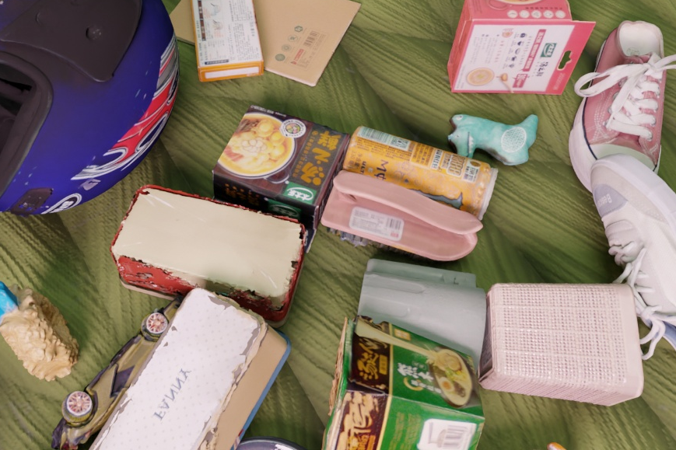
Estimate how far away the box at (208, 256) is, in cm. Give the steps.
Edge pixels: (117, 230), (298, 277)
True size ≈ 17.3 cm
Size in the image = √((298 − 117)² + (277 − 230)²) = 187 px
Focal length ≈ 710 px
Distance from the camera = focal length × true size ÷ size in the image = 710 × 17.3 ÷ 187 = 65.7 cm
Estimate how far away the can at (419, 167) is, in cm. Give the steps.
Edge pixels: (348, 142), (491, 195)
True size ≈ 15.3 cm
Size in the image = √((491 − 348)² + (195 − 142)²) = 153 px
Distance from the camera = focal length × true size ÷ size in the image = 710 × 15.3 ÷ 153 = 71.0 cm
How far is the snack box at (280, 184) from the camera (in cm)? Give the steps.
Edge pixels: (348, 135), (306, 247)
True size ≈ 12.2 cm
Size in the image = √((348 − 306)² + (247 − 135)²) = 120 px
Distance from the camera = focal length × true size ÷ size in the image = 710 × 12.2 ÷ 120 = 72.2 cm
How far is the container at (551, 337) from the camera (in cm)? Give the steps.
Edge pixels: (481, 350), (642, 351)
True size ≈ 13.5 cm
Size in the image = √((642 − 481)² + (351 − 350)²) = 161 px
Distance from the camera = focal length × true size ÷ size in the image = 710 × 13.5 ÷ 161 = 59.5 cm
